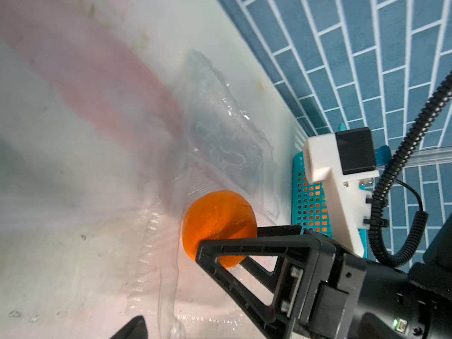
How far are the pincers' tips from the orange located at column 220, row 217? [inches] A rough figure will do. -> approximately 3 in
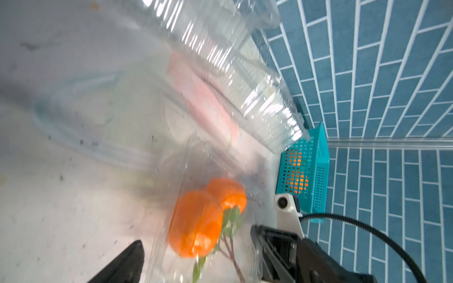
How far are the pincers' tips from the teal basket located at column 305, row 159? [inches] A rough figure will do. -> approximately 17 in
